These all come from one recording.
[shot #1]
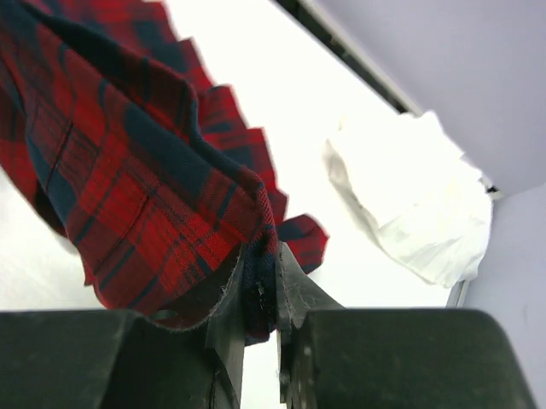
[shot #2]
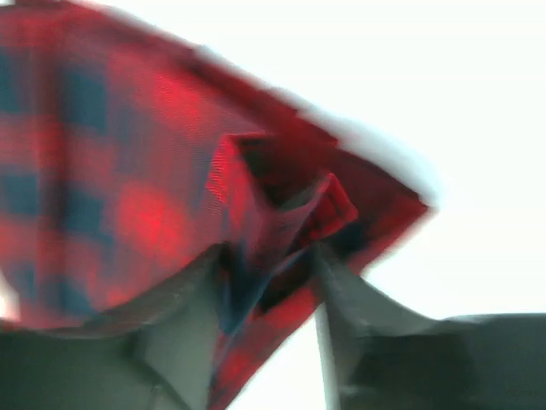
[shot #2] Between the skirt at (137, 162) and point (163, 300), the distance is 0.140 metres.
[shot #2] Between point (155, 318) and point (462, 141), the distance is 0.155 metres.
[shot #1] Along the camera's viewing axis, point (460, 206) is 0.492 metres out.
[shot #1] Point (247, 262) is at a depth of 0.124 metres.
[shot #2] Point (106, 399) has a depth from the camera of 0.055 metres.
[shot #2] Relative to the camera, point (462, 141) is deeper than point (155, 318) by 0.094 metres.
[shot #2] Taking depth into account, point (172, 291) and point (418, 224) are 0.137 metres apart.
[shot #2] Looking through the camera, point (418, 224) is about 0.188 metres away.
